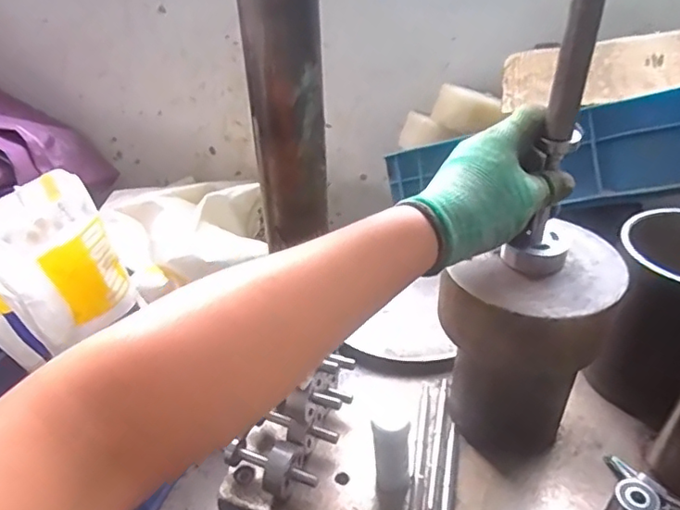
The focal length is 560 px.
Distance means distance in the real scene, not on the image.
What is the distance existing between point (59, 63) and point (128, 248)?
0.531 metres

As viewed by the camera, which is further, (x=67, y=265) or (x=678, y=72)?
(x=67, y=265)

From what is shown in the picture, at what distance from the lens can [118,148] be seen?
130.0 centimetres

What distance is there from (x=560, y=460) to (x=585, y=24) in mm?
417

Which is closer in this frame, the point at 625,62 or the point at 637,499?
the point at 637,499

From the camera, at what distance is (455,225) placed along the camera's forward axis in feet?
1.295

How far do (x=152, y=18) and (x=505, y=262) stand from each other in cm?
91.8

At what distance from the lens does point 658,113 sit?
68.3 cm

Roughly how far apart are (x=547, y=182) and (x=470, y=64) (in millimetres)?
604

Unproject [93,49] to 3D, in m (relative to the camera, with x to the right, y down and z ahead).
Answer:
(-0.539, -0.449, 1.182)

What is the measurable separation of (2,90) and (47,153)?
1.182 ft

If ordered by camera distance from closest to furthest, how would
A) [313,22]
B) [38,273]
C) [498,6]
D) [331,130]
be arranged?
1. [313,22]
2. [38,273]
3. [498,6]
4. [331,130]

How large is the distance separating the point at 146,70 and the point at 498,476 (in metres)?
1.012

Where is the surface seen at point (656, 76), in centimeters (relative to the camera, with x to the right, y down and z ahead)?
(38.1, -21.7, 72.4)

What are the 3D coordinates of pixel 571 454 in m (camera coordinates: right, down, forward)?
(0.234, 0.204, 0.597)

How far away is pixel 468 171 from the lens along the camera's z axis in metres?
0.420

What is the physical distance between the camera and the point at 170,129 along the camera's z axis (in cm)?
123.7

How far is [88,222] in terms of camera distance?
79.0 centimetres

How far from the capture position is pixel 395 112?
104.1cm

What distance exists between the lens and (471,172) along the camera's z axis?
41.8 cm

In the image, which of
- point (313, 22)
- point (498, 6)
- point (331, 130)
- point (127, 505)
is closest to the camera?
point (127, 505)

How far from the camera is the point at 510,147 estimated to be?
16.61 inches

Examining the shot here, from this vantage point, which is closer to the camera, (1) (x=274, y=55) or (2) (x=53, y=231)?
(1) (x=274, y=55)
